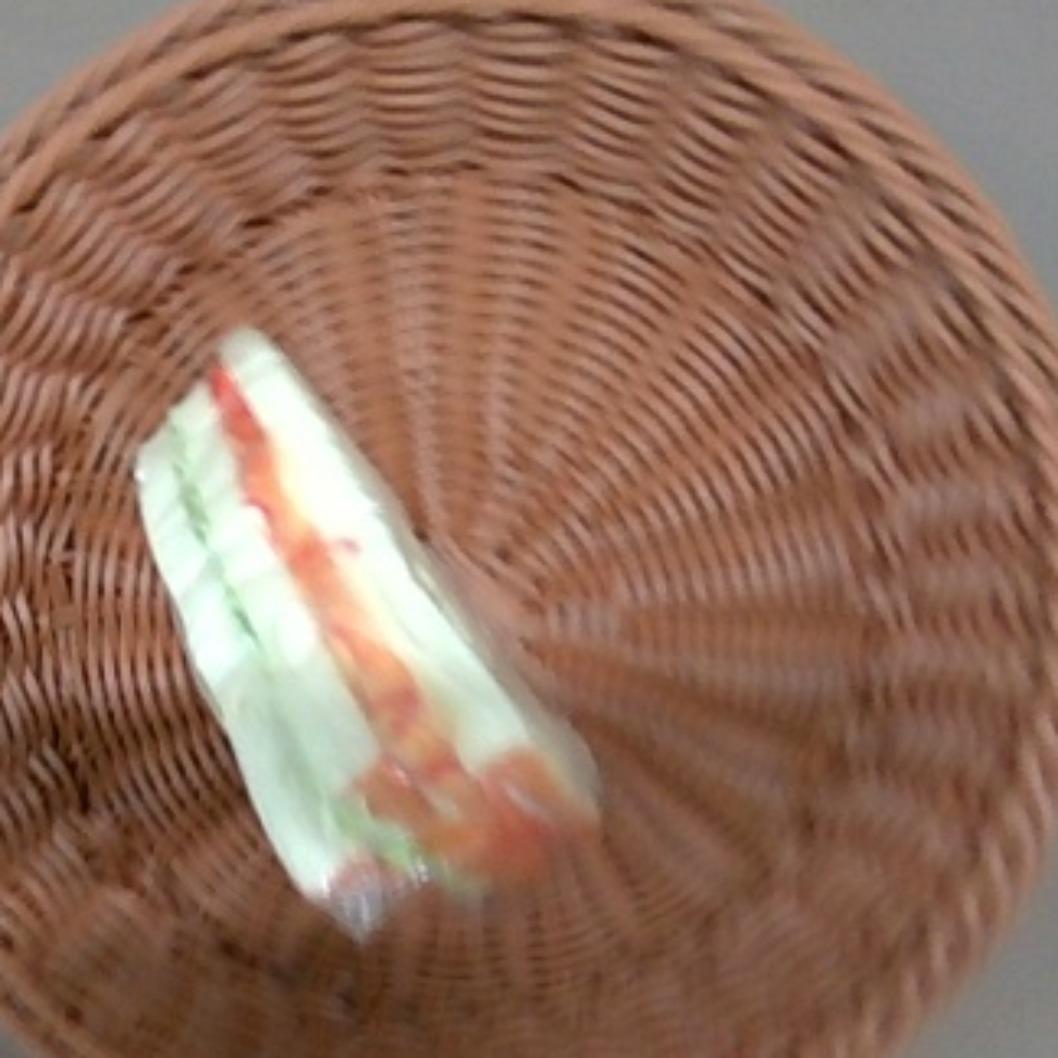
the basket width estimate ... 289 millimetres
